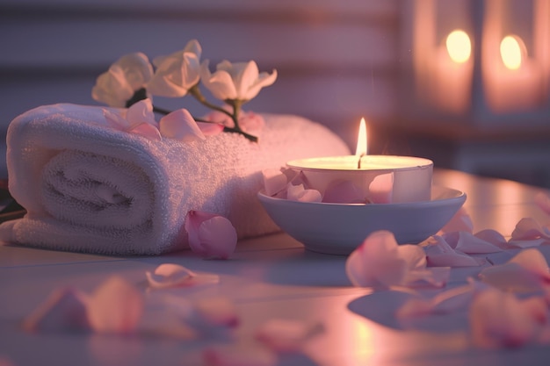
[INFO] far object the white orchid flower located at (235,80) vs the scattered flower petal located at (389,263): the white orchid flower
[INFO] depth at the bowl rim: 607mm
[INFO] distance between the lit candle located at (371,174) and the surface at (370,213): 28mm
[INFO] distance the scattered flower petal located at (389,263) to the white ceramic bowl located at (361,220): 55mm
